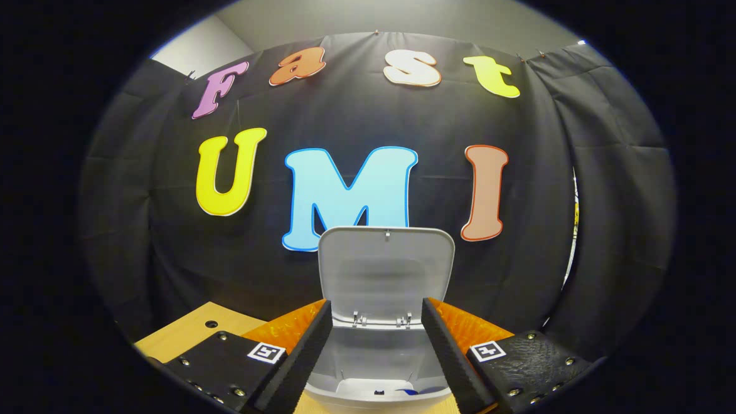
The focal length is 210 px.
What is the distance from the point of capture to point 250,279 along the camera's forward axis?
520 millimetres

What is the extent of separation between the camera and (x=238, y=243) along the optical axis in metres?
0.511

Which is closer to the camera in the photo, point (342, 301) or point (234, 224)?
point (342, 301)

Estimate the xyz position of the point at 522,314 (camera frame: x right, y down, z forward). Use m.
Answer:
(0.555, 0.433, 0.452)

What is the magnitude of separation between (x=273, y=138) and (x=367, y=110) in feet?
0.903

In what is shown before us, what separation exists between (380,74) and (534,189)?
621 millimetres

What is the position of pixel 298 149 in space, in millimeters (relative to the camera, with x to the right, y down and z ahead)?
(-186, -175, 491)

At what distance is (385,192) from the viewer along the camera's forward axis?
0.465 m

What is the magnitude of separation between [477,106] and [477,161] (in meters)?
0.210

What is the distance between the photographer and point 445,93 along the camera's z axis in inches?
18.50

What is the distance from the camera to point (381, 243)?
25.3cm

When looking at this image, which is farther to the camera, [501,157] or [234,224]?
[234,224]

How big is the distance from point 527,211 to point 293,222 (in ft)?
2.239

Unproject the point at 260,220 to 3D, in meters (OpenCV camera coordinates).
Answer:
(-0.304, 0.039, 0.502)

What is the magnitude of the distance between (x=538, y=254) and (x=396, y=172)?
21.50 inches

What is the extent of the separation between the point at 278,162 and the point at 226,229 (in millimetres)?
293

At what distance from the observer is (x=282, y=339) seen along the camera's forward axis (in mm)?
78

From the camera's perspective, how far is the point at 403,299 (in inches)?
10.73

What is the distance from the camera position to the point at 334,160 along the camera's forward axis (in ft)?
1.582

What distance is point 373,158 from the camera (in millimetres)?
471
